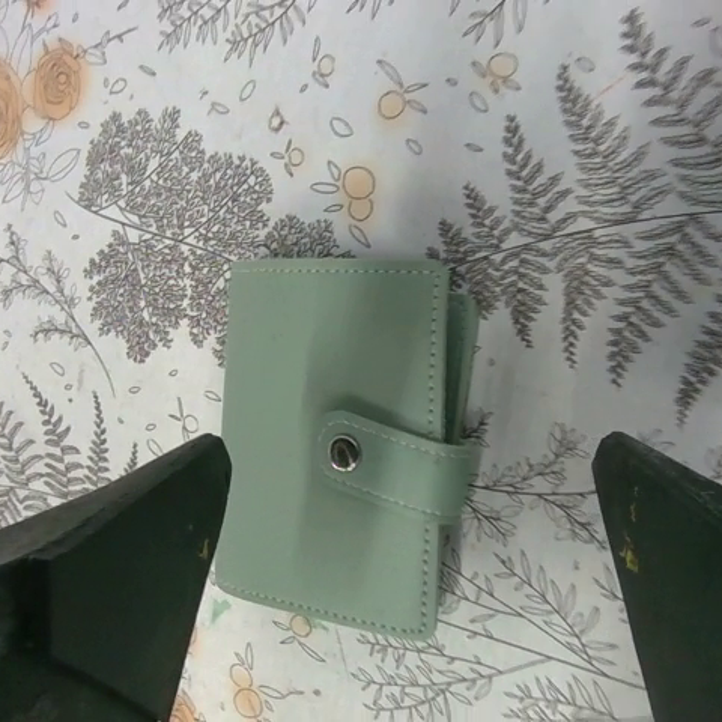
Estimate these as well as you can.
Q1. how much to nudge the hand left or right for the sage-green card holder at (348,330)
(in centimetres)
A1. 1.7 centimetres to the left, more or less.

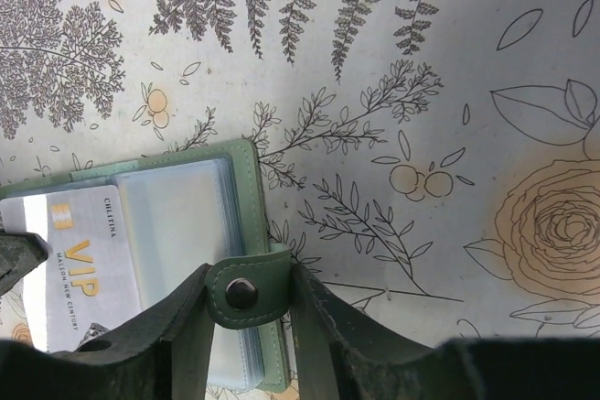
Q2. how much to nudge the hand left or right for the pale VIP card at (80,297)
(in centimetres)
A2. 8.8 centimetres to the left, more or less.

